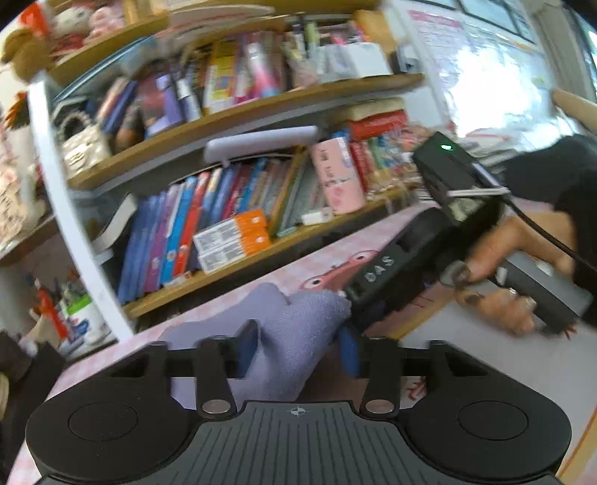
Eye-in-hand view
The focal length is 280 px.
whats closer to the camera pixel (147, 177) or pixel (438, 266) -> Pixel (438, 266).
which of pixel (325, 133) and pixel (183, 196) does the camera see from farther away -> Pixel (325, 133).
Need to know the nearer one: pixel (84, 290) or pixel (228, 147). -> Pixel (228, 147).
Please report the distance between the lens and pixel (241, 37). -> About 19.7 inches.
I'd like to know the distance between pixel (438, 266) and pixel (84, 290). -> About 30.4 inches.
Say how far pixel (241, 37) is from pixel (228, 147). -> About 12.9 inches.
